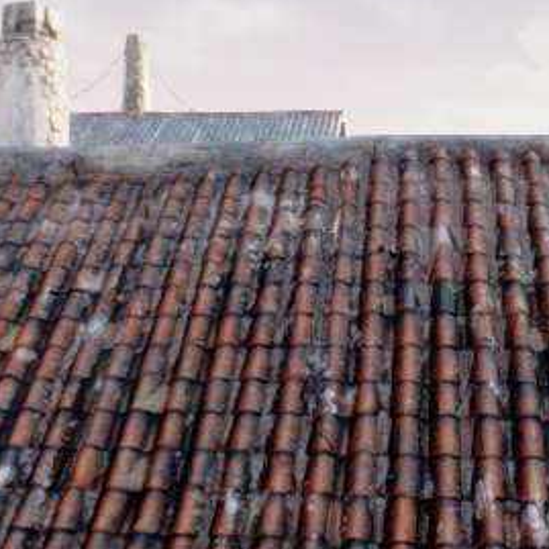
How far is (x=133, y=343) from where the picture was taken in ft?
12.9

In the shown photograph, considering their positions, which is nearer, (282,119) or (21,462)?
(21,462)

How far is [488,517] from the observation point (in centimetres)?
291

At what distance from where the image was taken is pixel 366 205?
13.7 ft

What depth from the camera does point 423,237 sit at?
392 cm

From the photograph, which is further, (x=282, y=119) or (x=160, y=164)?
(x=282, y=119)

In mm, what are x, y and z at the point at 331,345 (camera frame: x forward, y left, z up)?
(3600, -338, -384)

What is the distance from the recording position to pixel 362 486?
10.3 ft

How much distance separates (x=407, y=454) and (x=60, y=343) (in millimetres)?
2102

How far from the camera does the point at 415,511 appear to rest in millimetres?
3036

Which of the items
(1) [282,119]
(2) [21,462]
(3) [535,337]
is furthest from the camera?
(1) [282,119]

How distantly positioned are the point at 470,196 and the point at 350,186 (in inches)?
31.0

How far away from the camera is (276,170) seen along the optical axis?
14.9 feet

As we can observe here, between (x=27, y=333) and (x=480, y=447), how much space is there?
2658 mm

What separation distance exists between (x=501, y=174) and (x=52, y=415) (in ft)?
9.83

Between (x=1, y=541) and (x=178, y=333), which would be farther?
(x=178, y=333)

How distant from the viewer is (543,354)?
11.0 ft

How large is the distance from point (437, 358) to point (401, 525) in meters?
0.88

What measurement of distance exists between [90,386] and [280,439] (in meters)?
1.16

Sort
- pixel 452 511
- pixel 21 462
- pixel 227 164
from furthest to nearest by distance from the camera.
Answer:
pixel 227 164
pixel 21 462
pixel 452 511

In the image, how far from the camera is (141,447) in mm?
3548

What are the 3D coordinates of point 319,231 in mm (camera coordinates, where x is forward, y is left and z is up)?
(4094, -308, 277)

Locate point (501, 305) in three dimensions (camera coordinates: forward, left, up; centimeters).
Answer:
(356, -130, -17)
